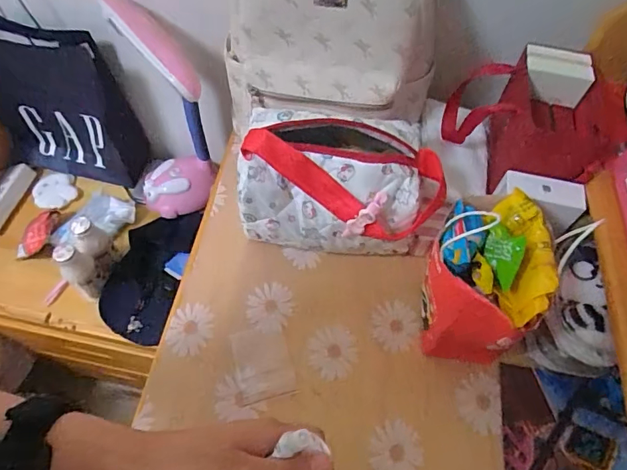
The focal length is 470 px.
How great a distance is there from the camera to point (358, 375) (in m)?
0.504

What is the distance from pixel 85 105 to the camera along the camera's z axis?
2.641 feet

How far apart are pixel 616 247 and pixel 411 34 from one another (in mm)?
289

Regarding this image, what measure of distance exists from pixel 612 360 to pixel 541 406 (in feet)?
0.300

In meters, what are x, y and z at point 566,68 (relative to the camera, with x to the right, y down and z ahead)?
(0.273, -0.180, 0.499)

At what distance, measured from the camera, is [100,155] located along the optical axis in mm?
877

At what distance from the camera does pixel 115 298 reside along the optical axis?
0.794 meters

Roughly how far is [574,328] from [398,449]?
0.209m

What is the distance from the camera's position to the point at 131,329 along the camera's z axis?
76.4 cm

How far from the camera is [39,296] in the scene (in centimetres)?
78.8

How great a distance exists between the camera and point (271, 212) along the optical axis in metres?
0.509

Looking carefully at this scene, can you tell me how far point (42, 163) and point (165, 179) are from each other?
273 millimetres

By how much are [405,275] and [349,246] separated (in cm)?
7.7

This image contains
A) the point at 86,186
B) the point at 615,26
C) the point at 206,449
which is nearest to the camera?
the point at 206,449

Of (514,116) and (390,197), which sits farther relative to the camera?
(514,116)

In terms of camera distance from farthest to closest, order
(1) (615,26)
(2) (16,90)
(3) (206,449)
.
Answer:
(2) (16,90), (1) (615,26), (3) (206,449)

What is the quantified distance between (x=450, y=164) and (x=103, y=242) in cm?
53.1

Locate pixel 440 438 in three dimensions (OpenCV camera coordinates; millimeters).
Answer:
(128, 205, 471)

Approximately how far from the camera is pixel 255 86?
537 mm

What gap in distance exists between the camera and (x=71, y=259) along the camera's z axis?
0.687 metres

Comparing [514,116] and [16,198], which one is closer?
[514,116]

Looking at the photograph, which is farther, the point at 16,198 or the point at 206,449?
the point at 16,198

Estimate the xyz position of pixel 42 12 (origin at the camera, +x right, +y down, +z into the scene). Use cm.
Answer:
(-40.5, -33.1, 69.8)
